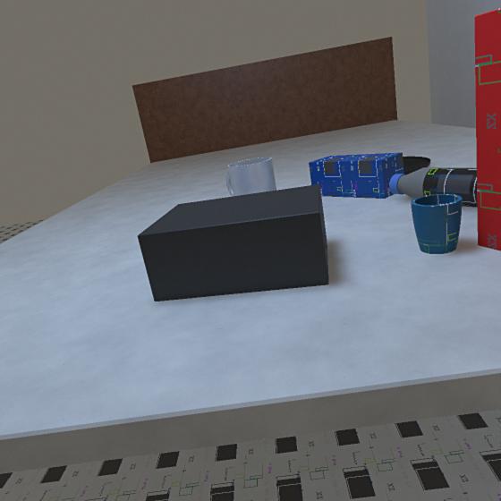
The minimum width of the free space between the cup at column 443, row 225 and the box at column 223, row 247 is 9.0 centimetres.
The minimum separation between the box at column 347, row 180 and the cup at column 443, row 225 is 22.4 centimetres.
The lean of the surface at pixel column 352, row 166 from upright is 0 deg.
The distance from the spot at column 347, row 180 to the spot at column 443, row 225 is 32.1 centimetres.
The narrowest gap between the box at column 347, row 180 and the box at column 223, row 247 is 20.4 centimetres.
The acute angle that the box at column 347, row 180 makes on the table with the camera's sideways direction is 48 deg.
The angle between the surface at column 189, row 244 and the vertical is 0 deg.
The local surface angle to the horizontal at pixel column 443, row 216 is 86 deg.
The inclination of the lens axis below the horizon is 18 deg.
